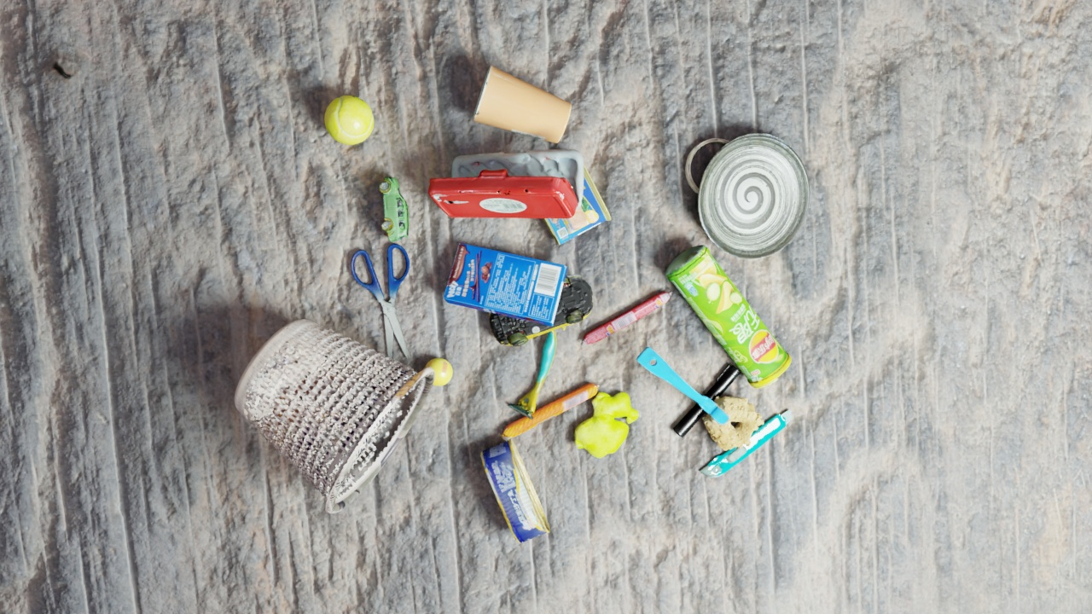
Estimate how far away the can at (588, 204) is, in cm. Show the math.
Edge pixels: (545, 221), (599, 193)
Physical span ~ 8.6 cm
Span in the image = sqrt((599 - 545)**2 + (221 - 193)**2) = 61 px
Focal length ~ 780 px
Depth = focal length * physical span / span in the image = 780 * 8.6 / 61 = 110.0 cm
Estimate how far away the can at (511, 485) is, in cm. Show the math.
Edge pixels: (494, 445), (534, 537)
Physical span ~ 14.5 cm
Span in the image = sqrt((534 - 494)**2 + (537 - 445)**2) = 100 px
Depth = focal length * physical span / span in the image = 780 * 14.5 / 100 = 113.1 cm
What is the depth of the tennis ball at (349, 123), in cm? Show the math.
Edge pixels: (323, 120), (374, 120)
Physical span ~ 6.9 cm
Span in the image = 374 - 323 = 51 px
Depth = focal length * physical span / span in the image = 780 * 6.9 / 51 = 105.5 cm
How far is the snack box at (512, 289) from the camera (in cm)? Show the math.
Edge pixels: (451, 271), (560, 296)
Physical span ~ 15.7 cm
Span in the image = sqrt((560 - 451)**2 + (296 - 271)**2) = 112 px
Depth = focal length * physical span / span in the image = 780 * 15.7 / 112 = 109.3 cm
